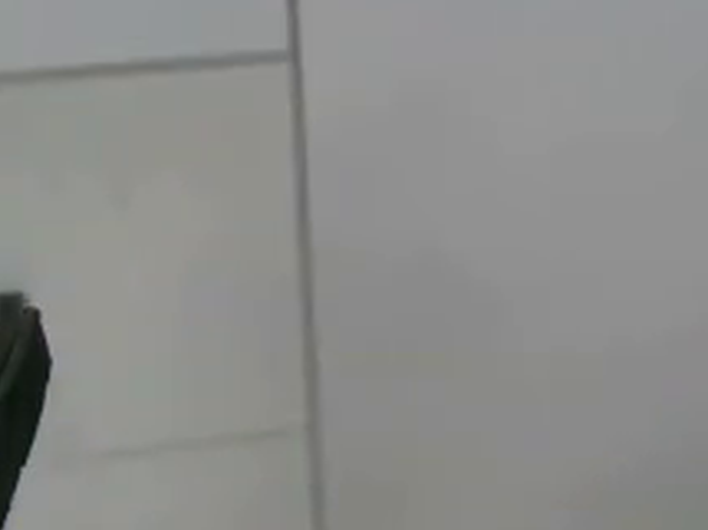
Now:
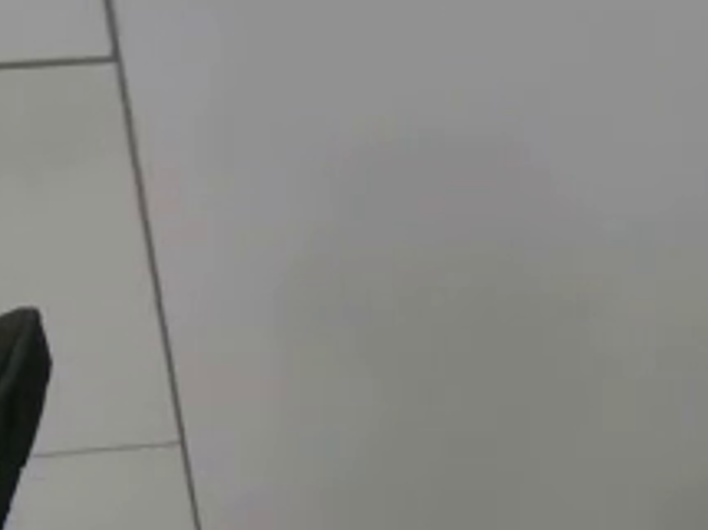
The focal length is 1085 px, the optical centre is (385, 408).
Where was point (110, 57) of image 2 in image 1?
[287, 54]
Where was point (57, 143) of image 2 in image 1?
[229, 138]
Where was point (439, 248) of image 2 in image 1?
[571, 231]
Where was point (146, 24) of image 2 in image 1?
[326, 22]
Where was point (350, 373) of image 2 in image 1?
[478, 354]
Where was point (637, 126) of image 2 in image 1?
out of view
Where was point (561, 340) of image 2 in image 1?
[673, 316]
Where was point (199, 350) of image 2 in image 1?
[339, 337]
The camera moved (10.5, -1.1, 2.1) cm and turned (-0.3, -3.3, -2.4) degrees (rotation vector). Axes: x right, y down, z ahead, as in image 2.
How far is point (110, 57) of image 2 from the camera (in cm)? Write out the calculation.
In image 1: (287, 54)
Lens distortion: small
Without the rotation = (287, 54) rotated by (0.3, 3.3, 2.4) degrees = (365, 46)
Parallax in x = 365 − 110 = 255 px
Pixels from centre = 365 − 385 = -20 px
Depth = (focal length × move right − pixels from centre × move ahead) ÷ parallax = (1085 × 10.5 − (-20) × 2.1) ÷ 255 = (11392.5 − (-42)) ÷ 255 = 11434.5 ÷ 255 = 44.8 cm
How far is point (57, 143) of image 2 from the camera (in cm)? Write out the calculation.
In image 1: (229, 138)
Lens distortion: small
Without the rotation = (229, 138) rotated by (0.3, 3.3, 2.4) degrees = (304, 129)
Parallax in x = 304 − 57 = 247 px
Pixels from centre = 304 − 385 = -81 px
Depth = (focal length × move right − pixels from centre × move ahead) ÷ parallax = (1085 × 10.5 − (-81) × 2.1) ÷ 247 = (11392.5 − (-170.1)) ÷ 247 = 11562.6 ÷ 247 = 46.8 cm
